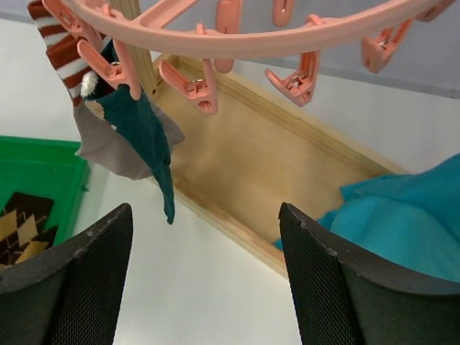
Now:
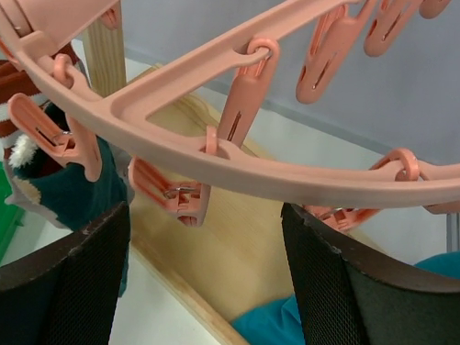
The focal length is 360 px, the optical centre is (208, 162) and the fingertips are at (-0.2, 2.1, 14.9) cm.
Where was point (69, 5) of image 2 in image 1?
out of view
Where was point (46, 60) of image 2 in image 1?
[97, 8]
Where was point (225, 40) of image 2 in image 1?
out of view
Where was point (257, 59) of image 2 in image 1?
out of view
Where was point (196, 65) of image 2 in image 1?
out of view
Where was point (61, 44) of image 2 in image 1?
out of view
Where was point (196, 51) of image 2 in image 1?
out of view
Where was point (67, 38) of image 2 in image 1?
out of view
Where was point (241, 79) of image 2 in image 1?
[220, 3]
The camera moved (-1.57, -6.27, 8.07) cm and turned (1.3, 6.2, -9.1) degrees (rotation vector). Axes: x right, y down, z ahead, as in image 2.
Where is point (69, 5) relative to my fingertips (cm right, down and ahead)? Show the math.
Match in image 1: out of view, so can't triangulate
Estimated depth ≈ 12.9 cm
Right of the camera = (x − centre x) × depth / focal length = (69 − 208) × 12.9 / 360 = -5.0 cm
Down from the camera = (y − centre y) × depth / focal length = (5 − 162) × 12.9 / 360 = -5.6 cm
Offset = (right, down, depth) − fingertips = (-5.0, -5.6, 12.9) − (-0.2, 2.1, 14.9) = (-4.8, -7.7, -2.0) cm
Would the fingertips close on that exact spot? no
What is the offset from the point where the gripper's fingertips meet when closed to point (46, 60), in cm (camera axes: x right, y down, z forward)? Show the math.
Match in image 1: (97, 8)
Lens distortion: small
Without the rotation = (97, 8) rotated by (-1.3, -6.2, 9.1) degrees = (81, -7)
Disparity in y = -7 − 60 = -67 px
Pixels from centre = -7 − 162 = -169 px
Depth = (focal length × move down − pixels from centre × move ahead) / disparity = (360 × (-6.27) − (-169) × 8.07) / (-67) = (-2257.2 − (-1363.83)) / (-67) = -893.37 / (-67) = 13.3 cm
Right of the camera = (x − centre x) × depth / focal length = (46 − 208) × 13.3 / 360 = -6.0 cm
Down from the camera = (y − centre y) × depth / focal length = (60 − 162) × 13.3 / 360 = -3.8 cm
Offset = (right, down, depth) − fingertips = (-6.0, -3.8, 13.3) − (-0.2, 2.1, 14.9) = (-5.8, -5.9, -1.6) cm
Would the fingertips close on that exact spot? no
